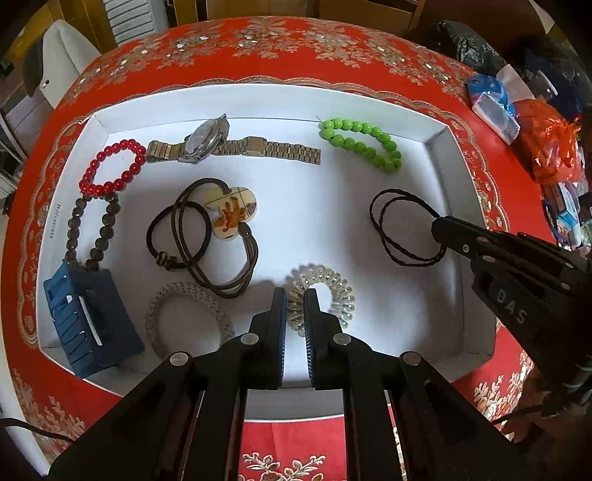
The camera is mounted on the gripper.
From where this photo was taken, how far away is the point at column 247, row 356? Use cm.
Answer:
7.1
In this picture, how far from the camera is the point at column 170, row 101? Use cm.
Answer:
13.8
What's the distance to the point at column 383, row 69 from the camera position? Use cm.
Answer:
22.6
What distance is the point at column 264, row 165 from the camera at? Use cm.
Answer:
15.5
Using depth, how far is the point at column 383, row 69 from the point at column 264, row 165? Use cm.
Answer:
24.1
